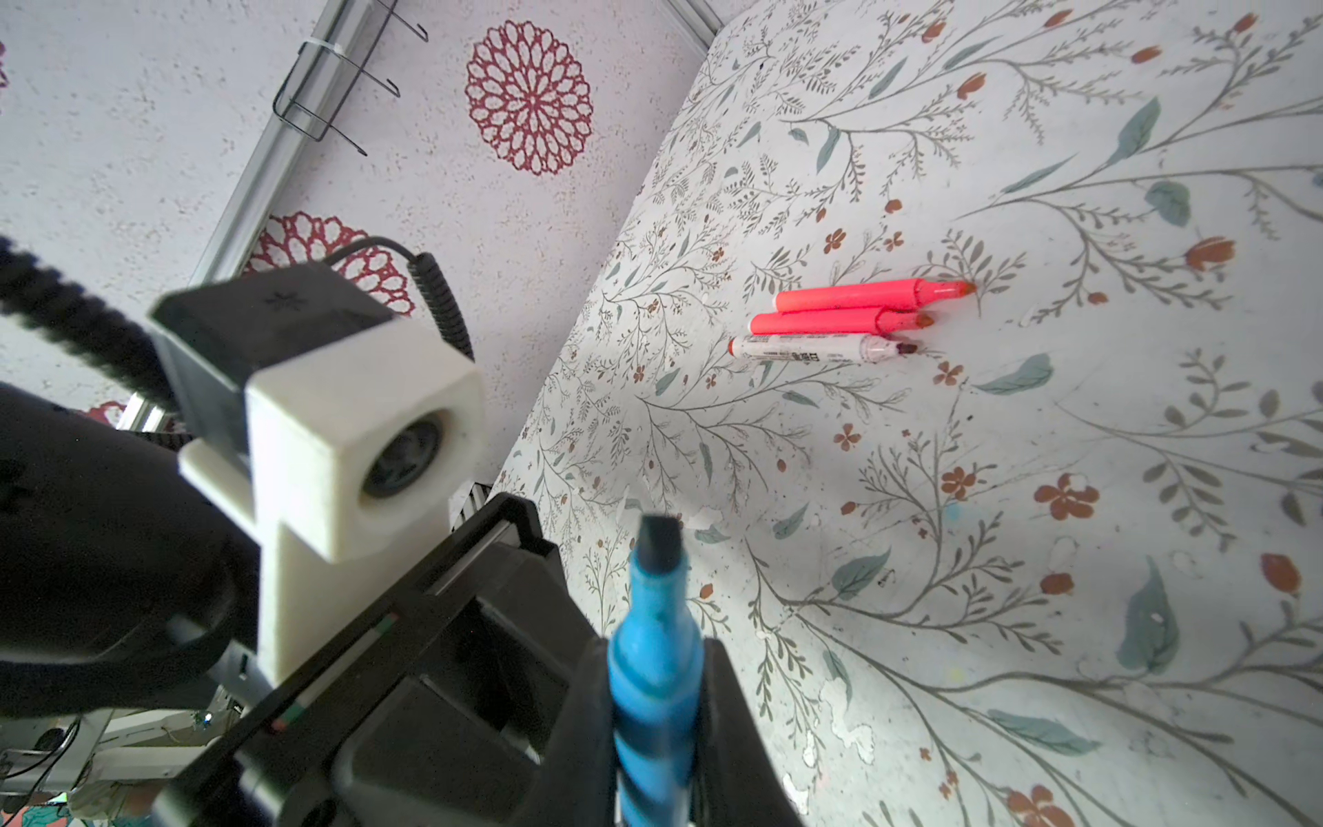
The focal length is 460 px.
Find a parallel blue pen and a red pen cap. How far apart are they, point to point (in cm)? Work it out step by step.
Parallel blue pen: pixel (654, 661), depth ~ 6.4 cm
Red pen cap: pixel (907, 294), depth ~ 23.6 cm
Difference across the image ~ 15.4 cm
Depth difference = 23.6 - 6.4 = 17.2 cm
Total distance = sqrt(difference across the image**2 + depth difference**2) = sqrt(15.4**2 + 17.2**2) = 23.1 cm
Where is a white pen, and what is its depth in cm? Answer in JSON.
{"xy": [861, 349], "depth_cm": 24.3}
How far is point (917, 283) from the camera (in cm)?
23.4
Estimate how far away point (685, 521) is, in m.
0.319
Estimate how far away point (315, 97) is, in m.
0.500
